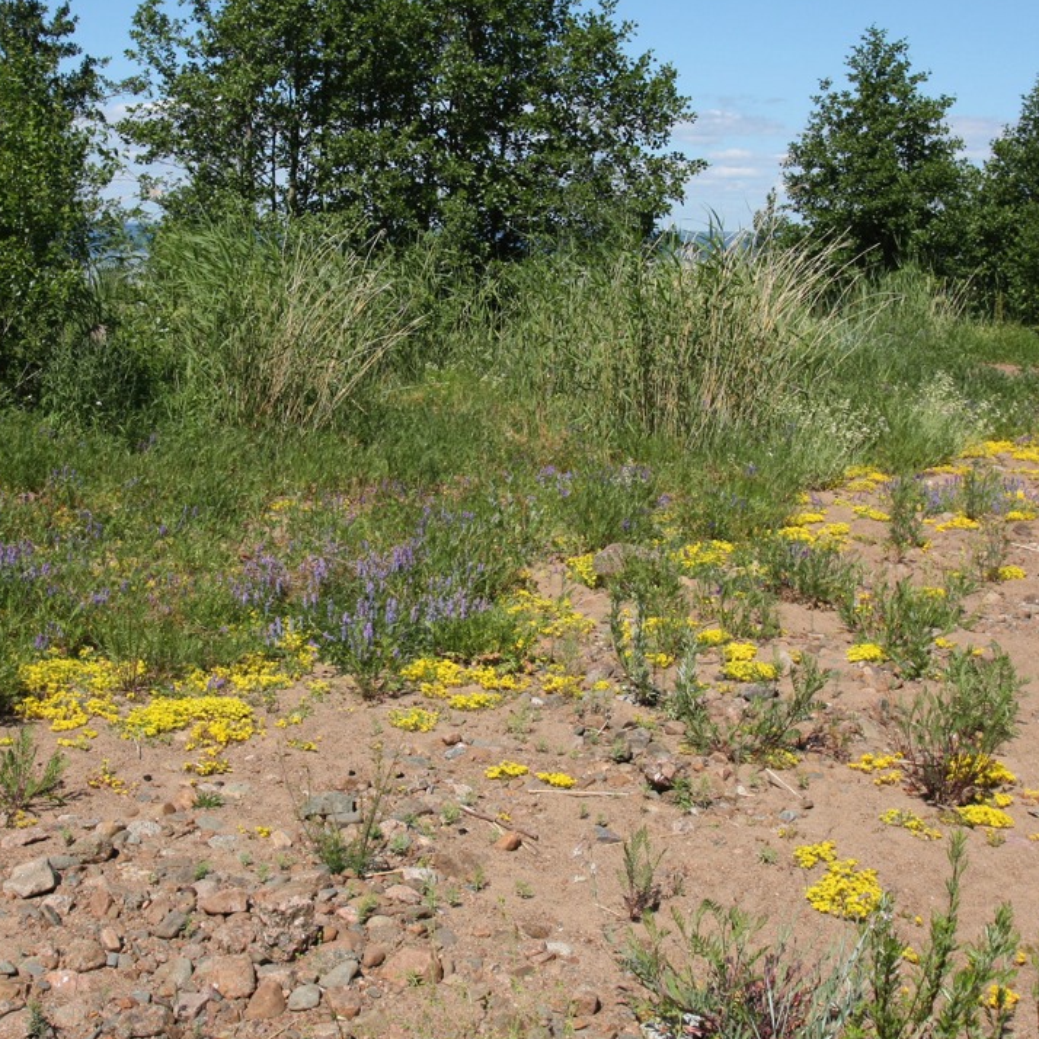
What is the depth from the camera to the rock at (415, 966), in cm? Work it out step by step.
Edges: (379, 971), (443, 964)
Actual size across the line of sight: about 15.4 cm
Size in pixels = sqrt((443 - 379)^2 + (971 - 964)^2) = 64 px
Focal length: about 1300 px
Distance from the camera = focal length * actual size / size in pixels = 1300 * 15.4 / 64 = 312.8 cm
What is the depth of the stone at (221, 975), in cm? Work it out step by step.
Edges: (192, 977), (258, 977)
Actual size across the line of sight: about 15.3 cm
Size in pixels = 258 - 192 = 66 px
Distance from the camera = focal length * actual size / size in pixels = 1300 * 15.3 / 66 = 301.4 cm
